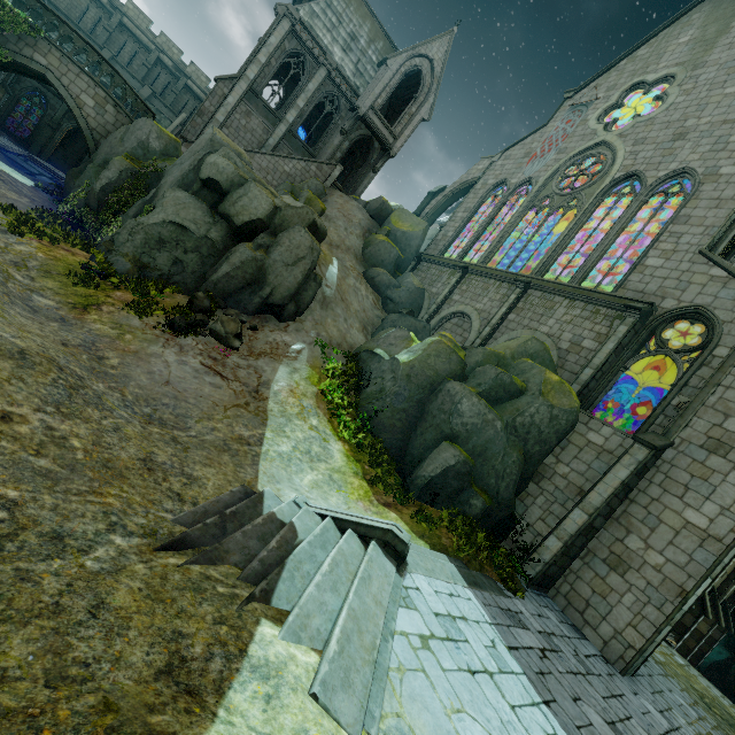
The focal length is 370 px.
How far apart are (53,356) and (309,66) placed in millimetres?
28330

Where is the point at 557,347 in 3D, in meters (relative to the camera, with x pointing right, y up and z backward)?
(8.37, 0.89, -16.19)

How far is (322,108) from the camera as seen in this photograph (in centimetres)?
3288

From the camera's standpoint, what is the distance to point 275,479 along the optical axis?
28.7 feet

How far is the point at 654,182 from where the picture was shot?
17.1 m

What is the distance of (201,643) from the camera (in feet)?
11.3

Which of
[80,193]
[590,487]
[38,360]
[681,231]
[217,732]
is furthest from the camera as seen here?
[80,193]

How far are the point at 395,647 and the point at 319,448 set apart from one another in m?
6.75

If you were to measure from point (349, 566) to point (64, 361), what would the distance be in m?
7.11

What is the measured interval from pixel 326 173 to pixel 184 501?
2632 cm

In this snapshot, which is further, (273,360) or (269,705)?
(273,360)

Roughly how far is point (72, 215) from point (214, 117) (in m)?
11.5

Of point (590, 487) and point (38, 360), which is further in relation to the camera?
point (590, 487)

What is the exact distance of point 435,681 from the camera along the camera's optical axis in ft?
15.8

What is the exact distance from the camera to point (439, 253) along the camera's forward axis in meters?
26.5

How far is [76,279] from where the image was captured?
1152 centimetres

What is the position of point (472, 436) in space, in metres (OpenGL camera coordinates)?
(3.55, -2.35, -12.43)

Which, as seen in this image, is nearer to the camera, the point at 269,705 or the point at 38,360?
the point at 269,705

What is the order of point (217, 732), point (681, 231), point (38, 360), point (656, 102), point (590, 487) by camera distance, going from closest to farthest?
point (217, 732)
point (38, 360)
point (590, 487)
point (681, 231)
point (656, 102)

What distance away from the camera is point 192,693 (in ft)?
9.52

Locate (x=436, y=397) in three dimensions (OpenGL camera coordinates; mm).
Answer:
(2600, -1139, -13750)

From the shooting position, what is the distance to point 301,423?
38.7 feet

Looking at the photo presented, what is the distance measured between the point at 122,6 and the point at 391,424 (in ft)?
153
